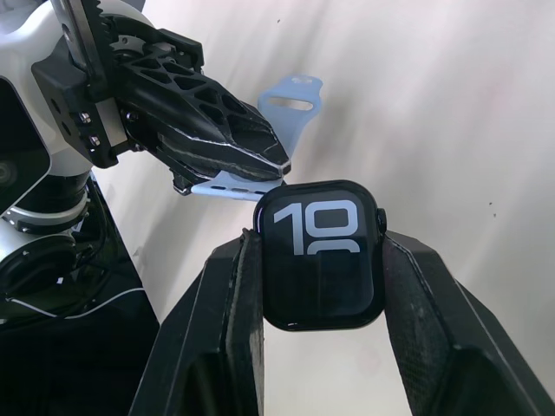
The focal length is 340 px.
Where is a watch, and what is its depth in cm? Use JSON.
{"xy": [321, 256], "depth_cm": 9.2}
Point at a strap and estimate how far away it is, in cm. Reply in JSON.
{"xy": [290, 100], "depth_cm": 15.8}
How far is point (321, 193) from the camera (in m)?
0.097
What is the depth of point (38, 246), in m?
0.269
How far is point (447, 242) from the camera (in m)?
0.137
